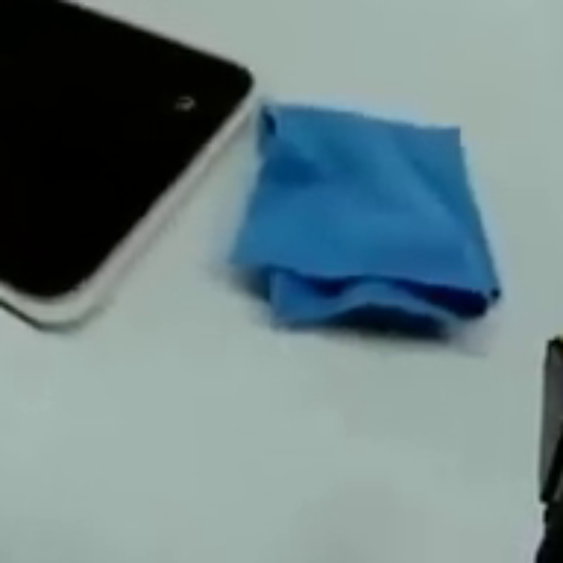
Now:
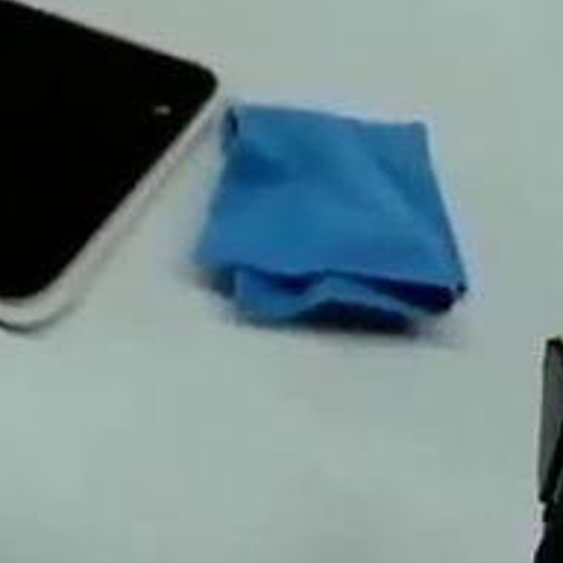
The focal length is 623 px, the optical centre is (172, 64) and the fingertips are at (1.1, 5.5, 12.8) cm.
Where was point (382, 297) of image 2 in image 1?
[418, 301]
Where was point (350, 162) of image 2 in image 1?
[386, 165]
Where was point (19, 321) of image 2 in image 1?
[48, 319]
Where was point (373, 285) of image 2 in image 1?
[410, 290]
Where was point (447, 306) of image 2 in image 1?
[480, 311]
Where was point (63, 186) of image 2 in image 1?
[95, 183]
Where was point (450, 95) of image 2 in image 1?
[477, 97]
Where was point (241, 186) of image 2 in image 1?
[278, 187]
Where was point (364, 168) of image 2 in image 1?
[400, 170]
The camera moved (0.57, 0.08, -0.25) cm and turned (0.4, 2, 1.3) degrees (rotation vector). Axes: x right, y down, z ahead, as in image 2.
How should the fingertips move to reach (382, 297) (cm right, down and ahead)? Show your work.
Same point in image 1: (418, 301)
Lens distortion: too large to triangulate
Depth: about 18.8 cm
Right of the camera: about 7.0 cm
Down from the camera: about 7.7 cm
Offset = (right, down, depth) - fingertips = (7.0, 7.7, 18.8) - (1.1, 5.5, 12.8) = (5.9, 2.2, 6.0) cm
Between the fingers? no
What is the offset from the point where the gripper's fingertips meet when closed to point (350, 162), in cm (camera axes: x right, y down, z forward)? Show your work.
Same point in image 1: (386, 165)
Lens distortion: too large to triangulate
Depth: about 24.4 cm
Right of the camera: about 7.2 cm
Down from the camera: about 4.0 cm
Offset = (right, down, depth) - fingertips = (7.2, 4.0, 24.4) - (1.1, 5.5, 12.8) = (6.1, -1.5, 11.6) cm
Between the fingers? no
